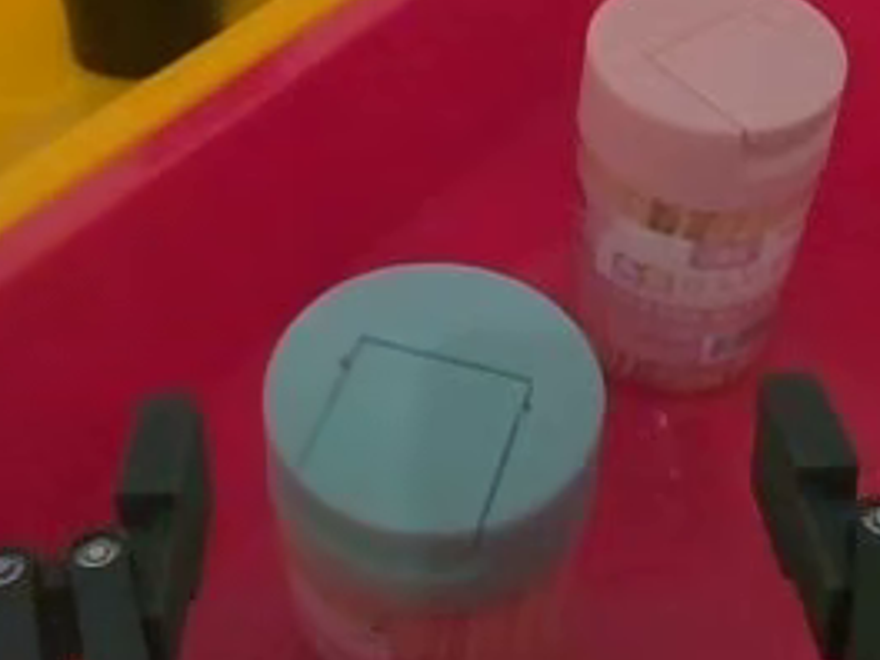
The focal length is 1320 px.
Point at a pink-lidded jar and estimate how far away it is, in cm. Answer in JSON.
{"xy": [715, 71], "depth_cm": 24.3}
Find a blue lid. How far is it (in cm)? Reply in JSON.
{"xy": [435, 395], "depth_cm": 18.6}
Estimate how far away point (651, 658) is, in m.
0.245
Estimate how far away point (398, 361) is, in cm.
19.0
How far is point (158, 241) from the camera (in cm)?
24.9
